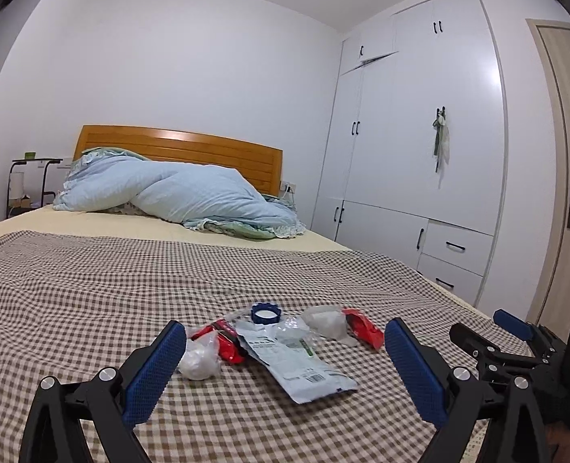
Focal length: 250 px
[request] I want the one farther from the camera, the point at (360, 213) or the point at (325, 213).
[reply] point at (325, 213)
[request] Where in the image do you see a brown-and-white checked blanket, and how far from the camera (in meters)?
[reply] (85, 304), 0.3 meters
[request] Now find how far the point at (307, 363) is from the red wrapper located at (227, 343). Answer in meters. Roughly is fine.
[reply] 0.1
